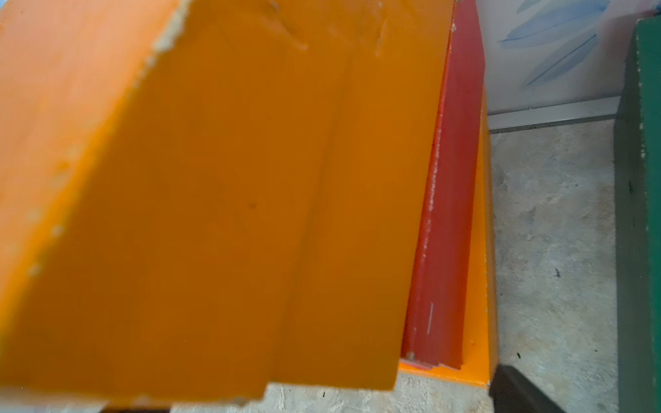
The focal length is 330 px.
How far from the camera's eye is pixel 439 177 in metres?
0.161

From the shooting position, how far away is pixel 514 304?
320 millimetres

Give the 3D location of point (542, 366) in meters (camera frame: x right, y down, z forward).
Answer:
(0.188, 0.131, 0.292)

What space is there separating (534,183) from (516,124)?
0.081 meters

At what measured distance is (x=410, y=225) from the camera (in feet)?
0.435

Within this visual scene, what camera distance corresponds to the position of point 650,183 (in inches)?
7.97

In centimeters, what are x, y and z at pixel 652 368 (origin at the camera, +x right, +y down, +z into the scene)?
(17.2, 8.0, 17.5)

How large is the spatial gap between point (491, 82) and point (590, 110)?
0.356 ft

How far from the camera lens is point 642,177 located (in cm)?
21.0

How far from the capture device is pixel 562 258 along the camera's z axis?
315mm

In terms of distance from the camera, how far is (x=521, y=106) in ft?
1.325

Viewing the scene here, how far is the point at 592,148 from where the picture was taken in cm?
33.7

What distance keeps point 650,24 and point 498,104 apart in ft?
0.580

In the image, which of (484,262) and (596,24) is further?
(596,24)

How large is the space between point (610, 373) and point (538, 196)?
6.24 inches

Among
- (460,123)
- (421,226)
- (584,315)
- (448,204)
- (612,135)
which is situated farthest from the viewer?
(612,135)

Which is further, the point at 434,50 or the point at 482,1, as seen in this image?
the point at 482,1
